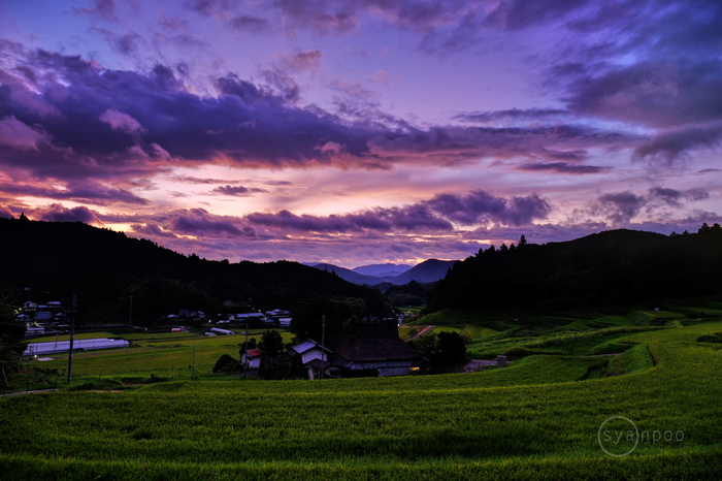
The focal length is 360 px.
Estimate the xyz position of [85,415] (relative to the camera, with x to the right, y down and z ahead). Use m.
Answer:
(-8.81, 5.58, 11.62)

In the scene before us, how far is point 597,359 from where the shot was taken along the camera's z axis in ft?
83.7

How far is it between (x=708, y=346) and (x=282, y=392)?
88.5 ft

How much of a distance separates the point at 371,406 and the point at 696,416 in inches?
392

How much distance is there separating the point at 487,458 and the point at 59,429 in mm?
11644

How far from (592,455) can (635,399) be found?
634 centimetres

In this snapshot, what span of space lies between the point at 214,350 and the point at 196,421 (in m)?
48.8

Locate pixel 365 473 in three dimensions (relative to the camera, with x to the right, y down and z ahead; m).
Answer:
(0.09, 4.67, 7.31)

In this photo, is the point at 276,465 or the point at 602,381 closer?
the point at 276,465

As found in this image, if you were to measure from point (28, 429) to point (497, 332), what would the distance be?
6171 cm

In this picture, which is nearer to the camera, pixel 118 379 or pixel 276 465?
pixel 276 465

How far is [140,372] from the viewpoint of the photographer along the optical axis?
35625mm

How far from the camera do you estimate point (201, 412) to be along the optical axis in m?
12.2

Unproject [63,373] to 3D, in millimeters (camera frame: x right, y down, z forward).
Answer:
(-26422, 11769, 32344)

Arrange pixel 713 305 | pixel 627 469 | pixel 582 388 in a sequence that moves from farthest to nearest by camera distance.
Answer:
pixel 713 305
pixel 582 388
pixel 627 469

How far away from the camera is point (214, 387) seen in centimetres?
1909

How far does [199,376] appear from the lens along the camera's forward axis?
31.7 metres

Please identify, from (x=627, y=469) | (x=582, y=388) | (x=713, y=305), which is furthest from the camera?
(x=713, y=305)

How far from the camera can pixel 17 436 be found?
31.8 ft

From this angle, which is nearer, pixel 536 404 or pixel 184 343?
pixel 536 404

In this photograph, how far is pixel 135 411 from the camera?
12.2 metres

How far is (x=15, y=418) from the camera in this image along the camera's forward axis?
36.2ft

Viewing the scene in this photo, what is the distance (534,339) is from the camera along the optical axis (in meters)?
42.8
